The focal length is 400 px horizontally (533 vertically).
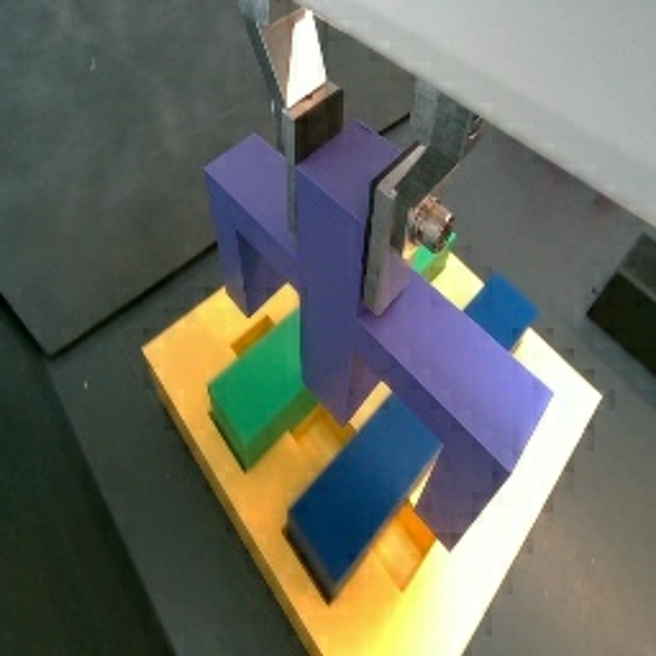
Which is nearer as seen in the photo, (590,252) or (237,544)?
(237,544)

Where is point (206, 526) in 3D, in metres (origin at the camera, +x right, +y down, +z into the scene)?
(-0.078, 0.100, 0.272)

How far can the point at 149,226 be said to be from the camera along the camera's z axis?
1.145 ft

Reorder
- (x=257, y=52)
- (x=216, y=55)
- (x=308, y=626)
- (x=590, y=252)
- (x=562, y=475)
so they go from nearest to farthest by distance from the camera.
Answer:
(x=257, y=52) → (x=308, y=626) → (x=562, y=475) → (x=216, y=55) → (x=590, y=252)

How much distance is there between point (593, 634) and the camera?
0.855ft

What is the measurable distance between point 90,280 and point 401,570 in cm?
29.0

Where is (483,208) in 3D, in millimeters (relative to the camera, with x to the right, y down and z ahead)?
(183, -103, 450)

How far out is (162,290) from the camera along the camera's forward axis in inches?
14.23

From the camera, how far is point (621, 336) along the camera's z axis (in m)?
0.371

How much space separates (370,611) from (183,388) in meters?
0.150

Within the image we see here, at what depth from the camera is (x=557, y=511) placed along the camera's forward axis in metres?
0.296

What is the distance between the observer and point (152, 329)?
0.342 m

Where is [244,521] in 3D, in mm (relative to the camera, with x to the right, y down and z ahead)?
(-43, 81, 226)

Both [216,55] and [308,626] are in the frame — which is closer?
[308,626]

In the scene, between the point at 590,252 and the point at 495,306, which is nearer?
the point at 495,306

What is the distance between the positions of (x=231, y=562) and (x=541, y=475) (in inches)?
8.01

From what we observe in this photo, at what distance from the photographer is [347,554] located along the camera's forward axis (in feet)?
0.632

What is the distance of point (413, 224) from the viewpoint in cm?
11.4

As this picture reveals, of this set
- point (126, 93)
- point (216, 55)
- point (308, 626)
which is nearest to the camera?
point (308, 626)

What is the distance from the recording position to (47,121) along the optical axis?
0.990 feet

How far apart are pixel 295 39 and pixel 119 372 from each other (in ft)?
0.876

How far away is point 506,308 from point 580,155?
0.229m

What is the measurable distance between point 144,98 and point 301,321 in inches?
10.11
